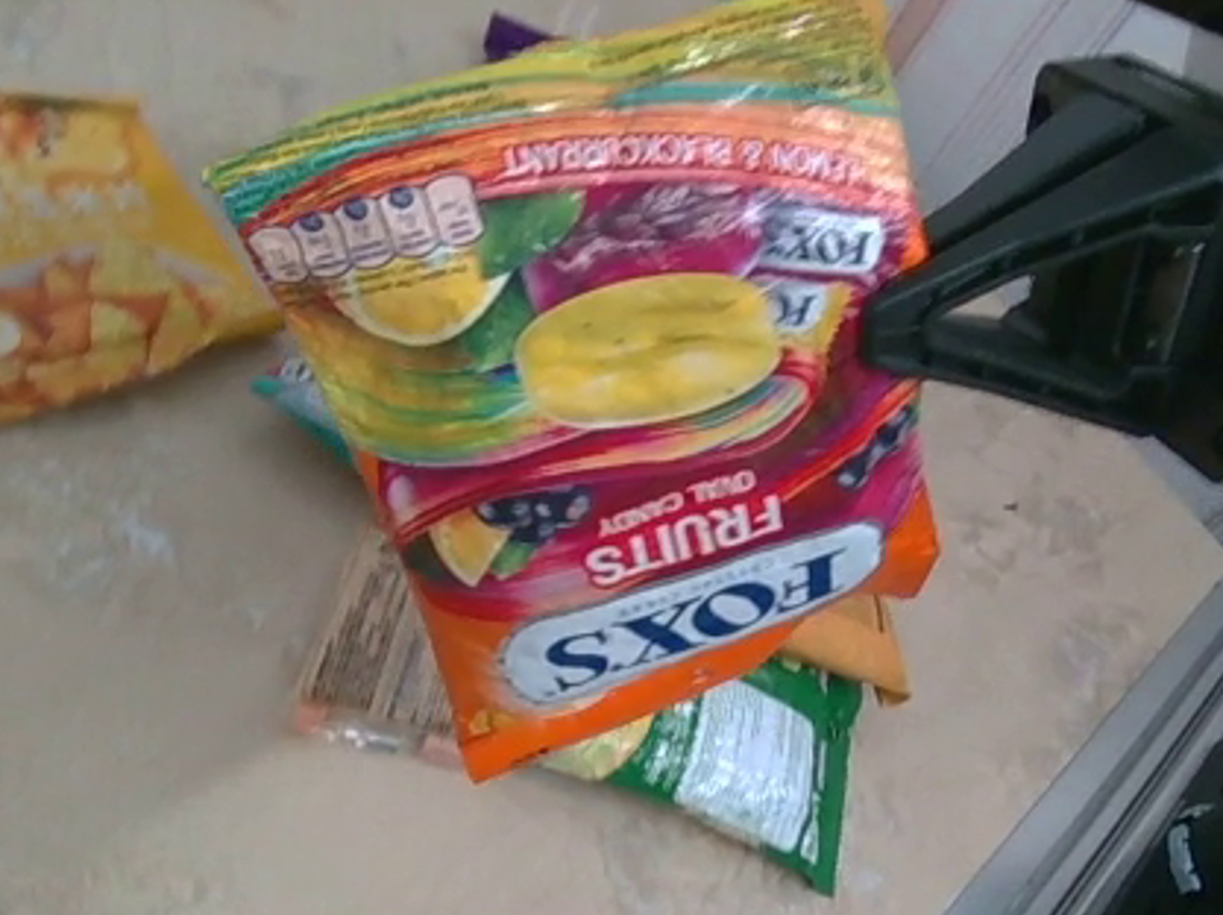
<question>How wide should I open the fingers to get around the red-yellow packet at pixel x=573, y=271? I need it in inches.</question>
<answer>4.9in.</answer>
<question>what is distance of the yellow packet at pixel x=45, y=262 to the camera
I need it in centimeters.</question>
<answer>42.8cm.</answer>
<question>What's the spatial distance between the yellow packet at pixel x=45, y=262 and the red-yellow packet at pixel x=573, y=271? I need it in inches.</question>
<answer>12.6in.</answer>
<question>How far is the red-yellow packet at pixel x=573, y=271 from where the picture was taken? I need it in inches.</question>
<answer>8.5in.</answer>
